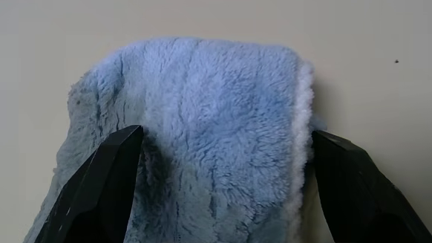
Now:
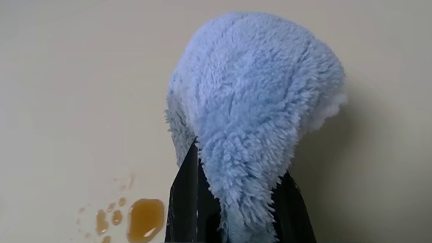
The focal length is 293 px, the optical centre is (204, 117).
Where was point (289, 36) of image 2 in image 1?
moved
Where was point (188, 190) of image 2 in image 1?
on the gripper
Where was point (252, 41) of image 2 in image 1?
moved
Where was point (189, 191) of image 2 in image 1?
on the gripper
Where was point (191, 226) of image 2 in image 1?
on the gripper
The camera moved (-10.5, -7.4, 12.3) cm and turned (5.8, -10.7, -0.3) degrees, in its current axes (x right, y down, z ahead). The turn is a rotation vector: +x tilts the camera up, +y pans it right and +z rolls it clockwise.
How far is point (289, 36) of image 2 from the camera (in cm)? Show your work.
Match in image 1: it moved, so can't triangulate
Estimated depth ≈ 9.2 cm
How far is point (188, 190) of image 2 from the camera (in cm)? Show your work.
Match in image 1: it moves with the camera, so can't triangulate
Estimated depth ≈ 8.5 cm
